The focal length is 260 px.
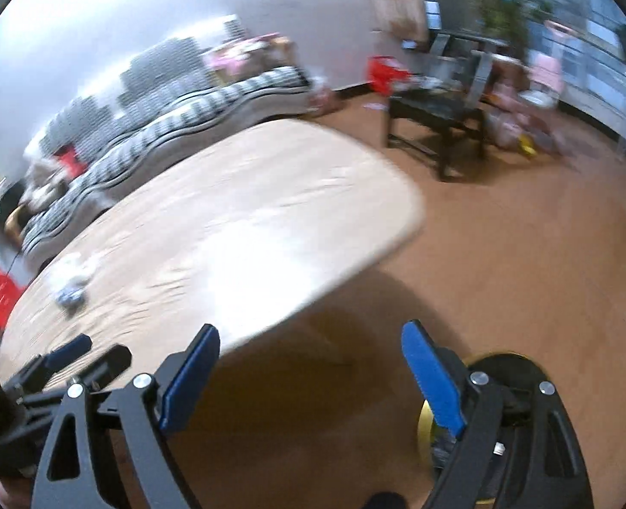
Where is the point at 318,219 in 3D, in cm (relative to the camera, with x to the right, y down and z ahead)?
(0.7, -4.2, 31.2)

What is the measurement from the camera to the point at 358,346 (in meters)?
0.639

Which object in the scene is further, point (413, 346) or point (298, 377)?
point (298, 377)

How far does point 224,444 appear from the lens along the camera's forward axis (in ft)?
1.701

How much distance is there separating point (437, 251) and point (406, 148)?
2.254 feet

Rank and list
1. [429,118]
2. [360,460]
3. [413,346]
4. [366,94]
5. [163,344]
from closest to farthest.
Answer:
[413,346], [163,344], [360,460], [429,118], [366,94]

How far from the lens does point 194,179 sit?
477mm

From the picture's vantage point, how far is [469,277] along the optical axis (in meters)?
0.683

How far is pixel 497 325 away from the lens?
568 mm

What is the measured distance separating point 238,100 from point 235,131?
0.133m

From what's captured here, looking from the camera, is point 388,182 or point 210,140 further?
point 210,140

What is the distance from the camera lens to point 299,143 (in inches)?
18.44

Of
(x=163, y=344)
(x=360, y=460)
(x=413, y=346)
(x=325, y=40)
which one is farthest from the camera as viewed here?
(x=325, y=40)

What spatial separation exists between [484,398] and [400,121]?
1679mm

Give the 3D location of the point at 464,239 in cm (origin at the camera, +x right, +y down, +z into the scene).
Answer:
(50.5, -5.0, 77.4)

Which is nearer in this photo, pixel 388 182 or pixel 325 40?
pixel 388 182

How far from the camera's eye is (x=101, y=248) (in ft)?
1.357

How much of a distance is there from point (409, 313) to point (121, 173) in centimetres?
115.2

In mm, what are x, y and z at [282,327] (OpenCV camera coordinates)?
(-28, 68, 238)

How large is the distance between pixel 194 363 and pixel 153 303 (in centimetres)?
25.4

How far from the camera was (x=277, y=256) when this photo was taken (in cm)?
28.7

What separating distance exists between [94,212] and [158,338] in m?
0.978

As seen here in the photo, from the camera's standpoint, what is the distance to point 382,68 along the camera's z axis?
1704 mm
